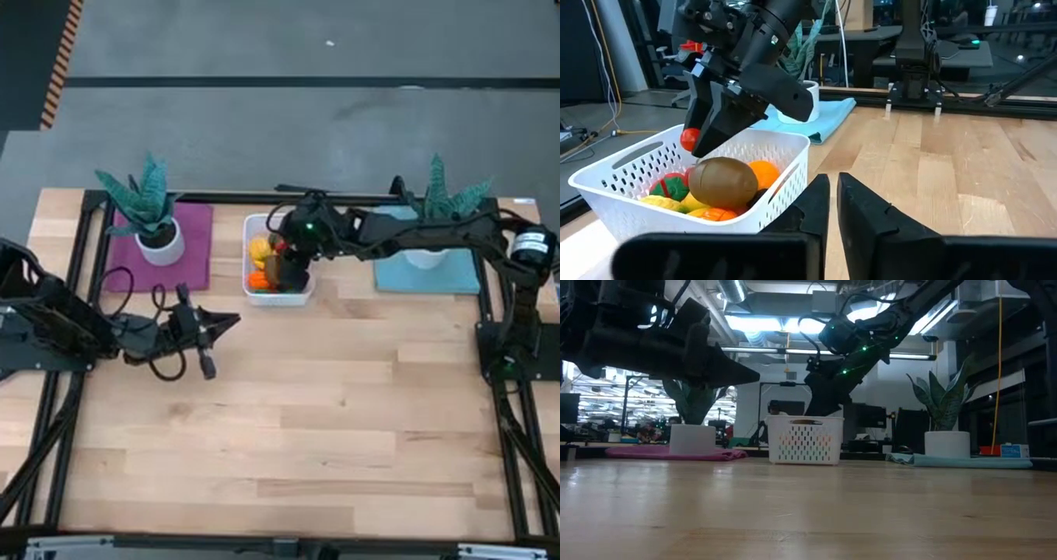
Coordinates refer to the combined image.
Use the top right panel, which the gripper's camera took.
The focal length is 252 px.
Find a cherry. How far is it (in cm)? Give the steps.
Position in the image: (691, 139)
Edges: (685, 148), (692, 127)
Apparent span = sqrt((692 - 685)^2 + (148 - 127)^2) = 22 px
Physical span ≈ 2.2 cm
Distance from the camera = focal length * physical span / apparent span = 252 * 2.2 / 22 = 25.2 cm
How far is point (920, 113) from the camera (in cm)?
55.6
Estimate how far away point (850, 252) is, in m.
0.081
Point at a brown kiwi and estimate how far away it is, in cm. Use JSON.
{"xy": [722, 183], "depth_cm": 21.9}
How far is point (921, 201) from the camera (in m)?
0.298
